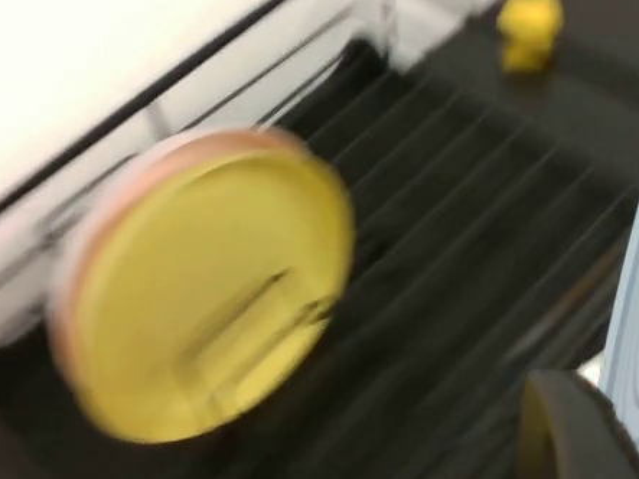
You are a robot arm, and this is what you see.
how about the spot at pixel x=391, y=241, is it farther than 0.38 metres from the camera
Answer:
yes
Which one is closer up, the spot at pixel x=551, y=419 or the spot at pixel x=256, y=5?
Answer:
the spot at pixel x=551, y=419
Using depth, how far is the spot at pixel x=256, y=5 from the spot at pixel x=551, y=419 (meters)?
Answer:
0.548 metres
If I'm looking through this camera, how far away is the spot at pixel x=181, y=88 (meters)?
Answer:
0.615 metres
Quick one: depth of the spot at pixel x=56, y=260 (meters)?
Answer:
0.592 metres
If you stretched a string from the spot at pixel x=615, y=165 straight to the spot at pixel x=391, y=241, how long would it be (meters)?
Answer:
0.166 metres
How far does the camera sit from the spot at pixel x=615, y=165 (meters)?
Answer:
0.625 metres
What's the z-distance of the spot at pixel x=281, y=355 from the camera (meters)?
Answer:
0.558 metres
